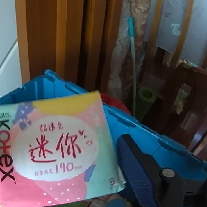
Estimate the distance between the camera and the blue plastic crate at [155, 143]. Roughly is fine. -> The blue plastic crate at [155, 143] has a depth from the camera of 0.34 m.
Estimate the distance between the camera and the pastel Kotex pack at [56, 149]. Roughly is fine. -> The pastel Kotex pack at [56, 149] has a depth from the camera of 0.10 m.
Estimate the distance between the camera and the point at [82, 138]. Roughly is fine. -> The point at [82, 138] has a depth from the camera of 0.10 m.
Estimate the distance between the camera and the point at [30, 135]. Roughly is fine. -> The point at [30, 135] has a depth from the camera of 0.10 m.
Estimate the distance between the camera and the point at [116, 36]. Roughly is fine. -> The point at [116, 36] has a depth from the camera of 0.84 m.
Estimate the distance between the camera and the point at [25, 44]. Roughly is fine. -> The point at [25, 44] has a depth from the camera of 0.49 m.
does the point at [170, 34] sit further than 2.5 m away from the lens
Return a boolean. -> false
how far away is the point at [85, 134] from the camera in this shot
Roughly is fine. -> From the viewpoint of this photo, the point at [85, 134] is 0.10 m away.
